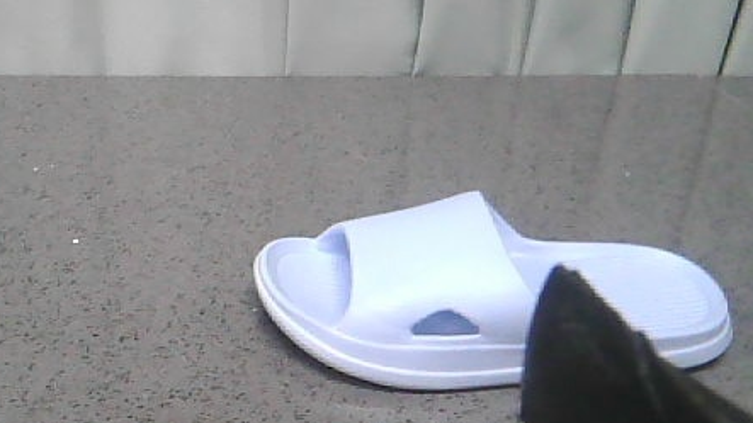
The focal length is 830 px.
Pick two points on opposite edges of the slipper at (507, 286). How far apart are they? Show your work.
Real size: about 22.4 cm
Endpoints: (268, 310), (699, 267)
Size in the image = sqrt((699 - 268)^2 + (310 - 267)^2) = 433 px
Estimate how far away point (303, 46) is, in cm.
73.5
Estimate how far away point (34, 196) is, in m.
0.54
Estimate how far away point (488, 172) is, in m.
0.59
